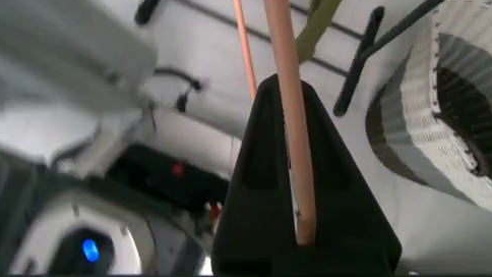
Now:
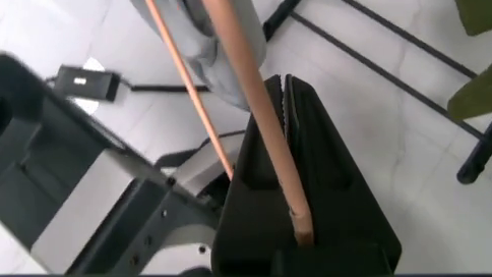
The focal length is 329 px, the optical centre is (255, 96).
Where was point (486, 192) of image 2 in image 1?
[356, 121]
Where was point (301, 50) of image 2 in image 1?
[181, 27]
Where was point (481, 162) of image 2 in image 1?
[348, 96]
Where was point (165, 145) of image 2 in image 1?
[62, 146]
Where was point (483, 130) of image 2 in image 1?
[347, 69]
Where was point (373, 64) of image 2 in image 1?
[249, 29]
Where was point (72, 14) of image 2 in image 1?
out of view
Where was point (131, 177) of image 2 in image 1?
out of view
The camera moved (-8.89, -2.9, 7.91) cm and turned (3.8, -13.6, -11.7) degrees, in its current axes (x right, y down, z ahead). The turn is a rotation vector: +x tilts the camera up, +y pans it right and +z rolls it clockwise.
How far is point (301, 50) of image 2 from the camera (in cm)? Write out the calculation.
Match in image 1: (181, 27)
Lens distortion: small
With the camera's turn undone = (181, 27) rotated by (-3.8, 13.6, 11.7) degrees = (273, 45)
Parallax in x = 273 - 301 = -28 px
Pixels from centre = 273 - 255 = 18 px
Depth = (focal length * move right - pixels from centre * move ahead) / parallax = (329 * (-8.89) - 18 * 7.91) / (-28) = (-2924.81 - 142.38) / (-28) = -3067.19 / (-28) = 109.5 cm
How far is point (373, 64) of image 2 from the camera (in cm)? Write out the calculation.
Match in image 1: (249, 29)
Lens distortion: small
With the camera's turn undone = (249, 29) rotated by (-3.8, 13.6, 11.7) degrees = (339, 58)
Parallax in x = 339 - 373 = -34 px
Pixels from centre = 339 - 255 = 84 px
Depth = (focal length * move right - pixels from centre * move ahead) / parallax = (329 * (-8.89) - 84 * 7.91) / (-34) = (-2924.81 - 664.44) / (-34) = -3589.25 / (-34) = 105.6 cm
